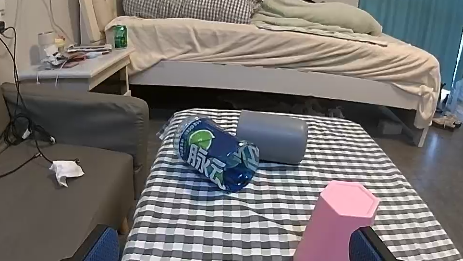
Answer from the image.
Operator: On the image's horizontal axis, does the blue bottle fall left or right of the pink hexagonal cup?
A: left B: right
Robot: A: left
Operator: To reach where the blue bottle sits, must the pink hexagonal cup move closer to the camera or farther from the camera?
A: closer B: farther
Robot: B: farther
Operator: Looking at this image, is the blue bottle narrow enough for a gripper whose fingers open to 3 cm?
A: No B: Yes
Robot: A: No
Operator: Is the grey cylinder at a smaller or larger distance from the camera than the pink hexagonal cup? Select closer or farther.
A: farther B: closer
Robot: A: farther
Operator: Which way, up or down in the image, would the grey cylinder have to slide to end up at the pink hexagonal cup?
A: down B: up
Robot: A: down
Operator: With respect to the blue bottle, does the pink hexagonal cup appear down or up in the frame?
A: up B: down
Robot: B: down
